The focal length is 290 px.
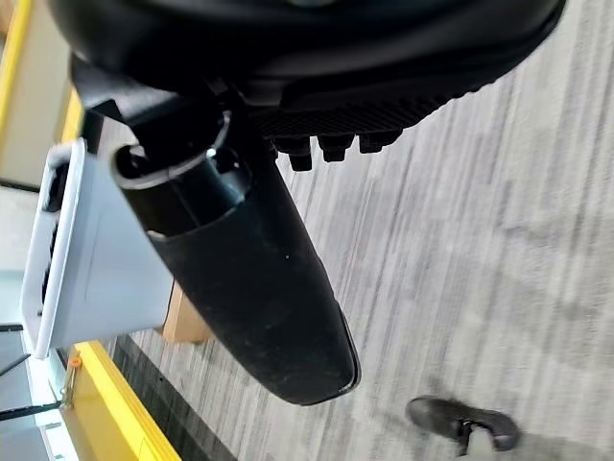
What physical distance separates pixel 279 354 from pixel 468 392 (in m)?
0.599

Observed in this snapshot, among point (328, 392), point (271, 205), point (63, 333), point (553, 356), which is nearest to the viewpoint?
point (271, 205)

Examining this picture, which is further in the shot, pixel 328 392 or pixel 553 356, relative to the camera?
pixel 553 356

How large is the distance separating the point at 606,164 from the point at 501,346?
340 millimetres

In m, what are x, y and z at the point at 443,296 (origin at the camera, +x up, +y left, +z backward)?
(-0.114, -0.277, -0.585)

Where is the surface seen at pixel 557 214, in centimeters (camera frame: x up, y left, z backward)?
(4.2, -42.4, -48.8)

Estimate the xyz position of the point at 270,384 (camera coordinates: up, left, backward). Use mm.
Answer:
(-41, 10, -82)

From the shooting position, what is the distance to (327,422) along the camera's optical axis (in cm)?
71.0

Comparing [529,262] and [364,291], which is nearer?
[529,262]

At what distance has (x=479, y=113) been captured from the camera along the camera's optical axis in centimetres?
60.3

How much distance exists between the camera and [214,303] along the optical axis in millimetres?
66

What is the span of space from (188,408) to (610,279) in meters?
1.312

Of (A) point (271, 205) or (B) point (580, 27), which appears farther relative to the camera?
(B) point (580, 27)

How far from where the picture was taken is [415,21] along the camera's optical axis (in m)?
0.040

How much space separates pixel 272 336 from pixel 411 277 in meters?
0.613

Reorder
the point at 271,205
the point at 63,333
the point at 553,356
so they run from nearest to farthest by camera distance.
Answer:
the point at 271,205 → the point at 553,356 → the point at 63,333

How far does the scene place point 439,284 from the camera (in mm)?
594

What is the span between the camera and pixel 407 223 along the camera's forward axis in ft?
2.178

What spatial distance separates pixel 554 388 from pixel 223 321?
604 millimetres

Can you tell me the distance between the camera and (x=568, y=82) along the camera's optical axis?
1.674 feet

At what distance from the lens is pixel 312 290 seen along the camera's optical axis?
0.239ft

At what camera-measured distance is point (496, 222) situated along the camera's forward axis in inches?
21.54

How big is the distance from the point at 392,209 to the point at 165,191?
0.686m
